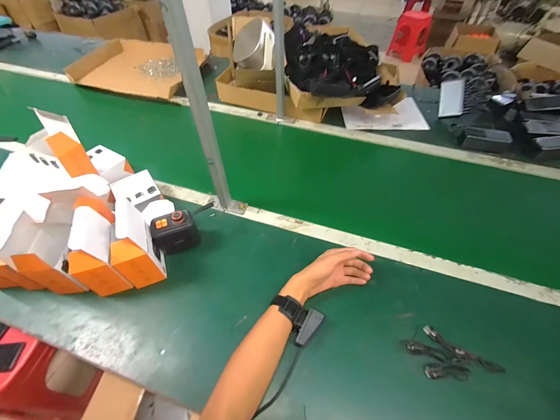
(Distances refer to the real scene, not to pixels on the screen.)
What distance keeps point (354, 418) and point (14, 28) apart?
226.0 centimetres

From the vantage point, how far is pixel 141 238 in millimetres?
486

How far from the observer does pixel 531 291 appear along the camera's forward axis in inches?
21.24

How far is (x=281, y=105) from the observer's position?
0.882 meters

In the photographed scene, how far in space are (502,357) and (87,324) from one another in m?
0.779

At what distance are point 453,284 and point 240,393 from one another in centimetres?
47.9

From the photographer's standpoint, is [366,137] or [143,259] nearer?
[143,259]

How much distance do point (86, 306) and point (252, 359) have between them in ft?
1.198

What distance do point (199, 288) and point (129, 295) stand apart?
0.461 ft

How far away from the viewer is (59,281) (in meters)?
0.505

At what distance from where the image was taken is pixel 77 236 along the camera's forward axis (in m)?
0.440

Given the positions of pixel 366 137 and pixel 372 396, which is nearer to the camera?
pixel 372 396

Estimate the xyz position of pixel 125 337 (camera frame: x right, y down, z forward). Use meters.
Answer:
(-0.294, 0.242, 0.493)

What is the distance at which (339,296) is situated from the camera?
1.769 feet

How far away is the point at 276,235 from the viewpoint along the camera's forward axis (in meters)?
0.619

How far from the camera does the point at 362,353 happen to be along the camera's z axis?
1.607 ft

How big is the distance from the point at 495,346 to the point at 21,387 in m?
1.159

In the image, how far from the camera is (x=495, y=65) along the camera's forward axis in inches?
62.72

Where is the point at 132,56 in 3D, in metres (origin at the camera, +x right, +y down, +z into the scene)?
(-0.689, -0.718, 1.213)

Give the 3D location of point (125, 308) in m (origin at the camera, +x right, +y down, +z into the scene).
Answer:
(-0.314, 0.202, 0.528)

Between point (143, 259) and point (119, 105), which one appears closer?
point (143, 259)
